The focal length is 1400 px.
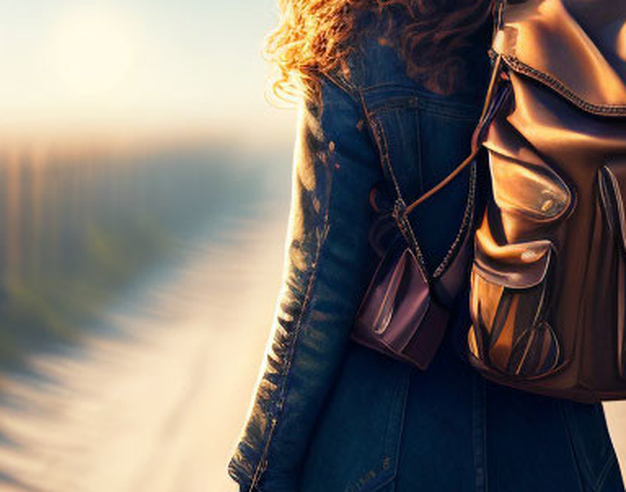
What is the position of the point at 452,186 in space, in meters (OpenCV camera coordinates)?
(0.21, -0.09, 2.07)

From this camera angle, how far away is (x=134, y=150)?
72.5ft

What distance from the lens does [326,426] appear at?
2.12m

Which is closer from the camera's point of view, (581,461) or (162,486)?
(581,461)

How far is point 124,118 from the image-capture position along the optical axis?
77186mm

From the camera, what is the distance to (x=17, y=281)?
12519 millimetres

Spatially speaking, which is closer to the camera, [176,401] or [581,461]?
[581,461]

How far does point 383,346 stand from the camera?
204cm

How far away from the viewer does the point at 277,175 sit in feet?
137

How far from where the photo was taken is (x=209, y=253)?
59.8 ft

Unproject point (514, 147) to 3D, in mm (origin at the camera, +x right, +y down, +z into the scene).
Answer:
(272, -134, 1887)

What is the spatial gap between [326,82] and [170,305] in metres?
10.9

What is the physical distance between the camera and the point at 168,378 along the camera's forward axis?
927 cm

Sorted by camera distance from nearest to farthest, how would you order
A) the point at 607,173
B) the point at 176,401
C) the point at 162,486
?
1. the point at 607,173
2. the point at 162,486
3. the point at 176,401

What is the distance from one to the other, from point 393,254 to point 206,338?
894 cm

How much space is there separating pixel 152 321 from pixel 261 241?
8.23 meters

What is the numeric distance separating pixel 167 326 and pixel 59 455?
443 cm

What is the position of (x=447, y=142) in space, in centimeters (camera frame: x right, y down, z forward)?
(20, -15, 206)

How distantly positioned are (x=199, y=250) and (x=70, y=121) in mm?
56493

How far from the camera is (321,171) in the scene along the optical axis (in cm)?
208

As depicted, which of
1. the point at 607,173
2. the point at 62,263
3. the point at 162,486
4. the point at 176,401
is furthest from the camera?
the point at 62,263

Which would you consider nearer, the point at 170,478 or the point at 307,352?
the point at 307,352

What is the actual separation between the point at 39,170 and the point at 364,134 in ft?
41.1
